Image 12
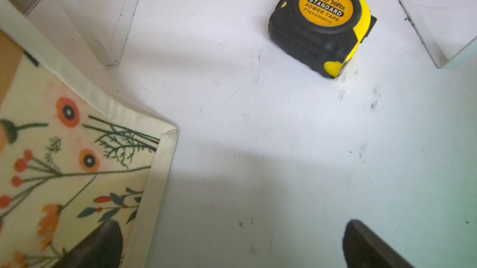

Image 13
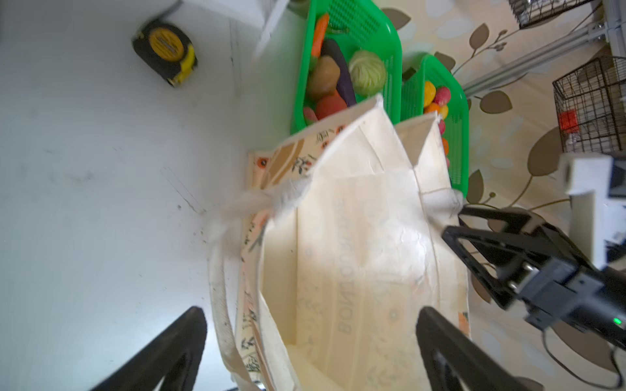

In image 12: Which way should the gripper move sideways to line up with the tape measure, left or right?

right

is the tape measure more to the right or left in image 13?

left

